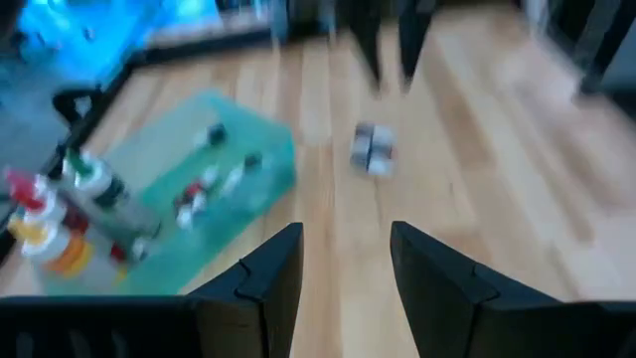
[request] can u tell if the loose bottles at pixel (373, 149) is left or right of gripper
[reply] Right.
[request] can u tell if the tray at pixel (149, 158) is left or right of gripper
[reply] Left.
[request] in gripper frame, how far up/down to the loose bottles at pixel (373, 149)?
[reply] Down: 3.6 centimeters.
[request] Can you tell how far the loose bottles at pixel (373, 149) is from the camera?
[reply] 37.1 centimeters.
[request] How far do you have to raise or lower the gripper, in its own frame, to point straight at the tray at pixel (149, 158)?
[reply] Down: 5.7 centimeters.
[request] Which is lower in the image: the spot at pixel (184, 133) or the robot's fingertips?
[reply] The robot's fingertips.
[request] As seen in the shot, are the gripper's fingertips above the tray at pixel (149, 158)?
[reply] No.
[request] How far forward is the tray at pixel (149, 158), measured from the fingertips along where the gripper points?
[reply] 30.1 centimeters.
